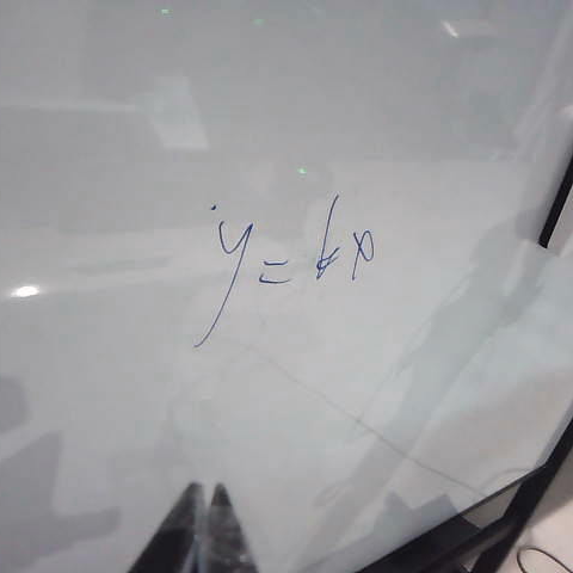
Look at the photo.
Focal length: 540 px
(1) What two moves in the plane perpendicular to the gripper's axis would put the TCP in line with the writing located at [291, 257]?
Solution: right: 2.6 cm / down: 5.7 cm
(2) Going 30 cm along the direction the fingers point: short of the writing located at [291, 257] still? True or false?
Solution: false
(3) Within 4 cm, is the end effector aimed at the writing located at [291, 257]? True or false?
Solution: false
